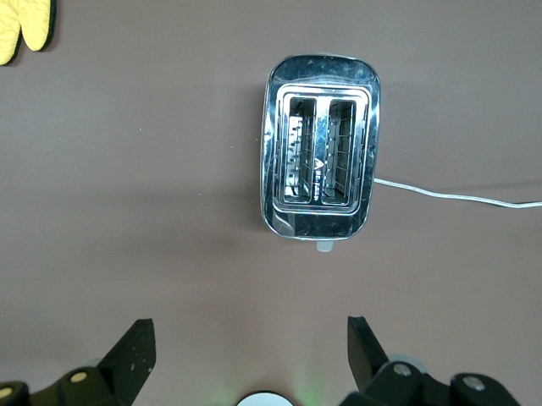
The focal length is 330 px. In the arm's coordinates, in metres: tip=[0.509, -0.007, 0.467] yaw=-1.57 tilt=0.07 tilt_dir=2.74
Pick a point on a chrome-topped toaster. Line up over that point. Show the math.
Chrome-topped toaster: at (321, 148)
Where the gripper would land: (268, 209)
Error right in the image ≈ 0.071 m
Error up in the image ≈ 0.084 m
Image right, in the arm's axes = (cos(yaw), sin(yaw)) = (cos(-1.57), sin(-1.57)) = (0.001, -1.000)
Image up, in the arm's axes = (-sin(yaw), cos(yaw)) = (1.000, 0.001)
Move = error right × image right + error up × image up = 0.071 × (0.001, -1.000) + 0.084 × (1.000, 0.001) = (0.084, -0.071) m
Goal = tip + move = (0.509, -0.007) + (0.084, -0.071) = (0.593, -0.078) m
Distance to move = √(0.084² + (-0.071)²) = 0.110 m
Lined up already (within 0.02 m)? 0.110 ≥ 0.02, so no
